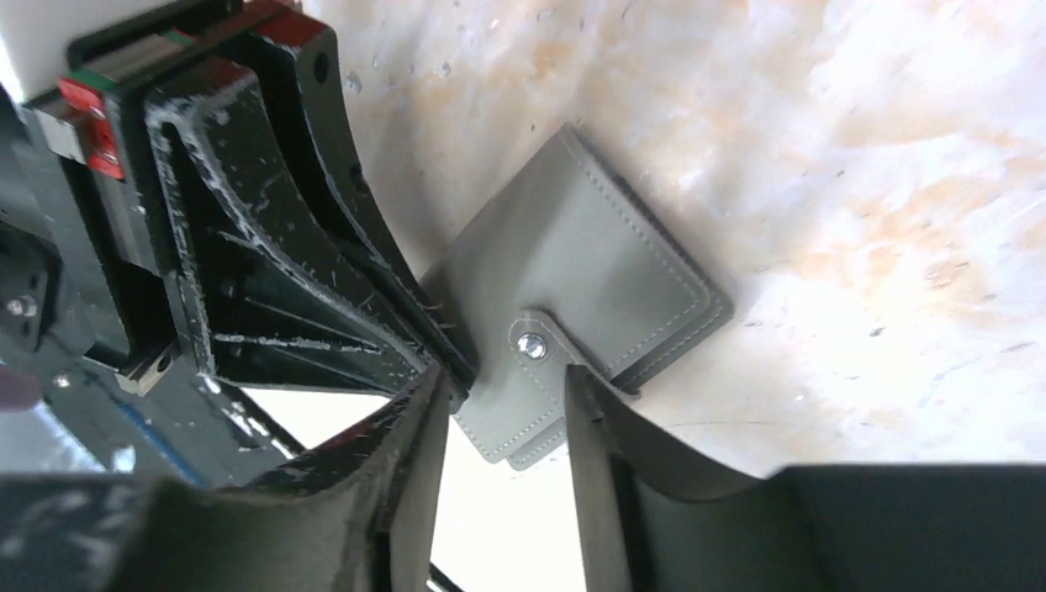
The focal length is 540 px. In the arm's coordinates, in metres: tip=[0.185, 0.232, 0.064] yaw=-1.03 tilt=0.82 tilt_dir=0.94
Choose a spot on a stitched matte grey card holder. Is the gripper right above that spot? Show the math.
Stitched matte grey card holder: at (564, 280)
Going straight down, the gripper lands at: (543, 352)
Error right in the picture ≈ 0.006 m
Error up in the picture ≈ 0.023 m
Picture right, in the arm's axes = (cos(yaw), sin(yaw)) = (cos(-1.03), sin(-1.03)) = (0.515, -0.857)
Picture up, in the arm's axes = (-sin(yaw), cos(yaw)) = (0.857, 0.515)
Move = error right × picture right + error up × picture up = 0.006 × (0.515, -0.857) + 0.023 × (0.857, 0.515) = (0.023, 0.007) m
New position = tip + move = (0.185, 0.232) + (0.023, 0.007) = (0.208, 0.239) m
Distance to move = √(0.023² + 0.007²) = 0.024 m
Lined up (within 0.02 m)? 0.024 ≥ 0.02, so no
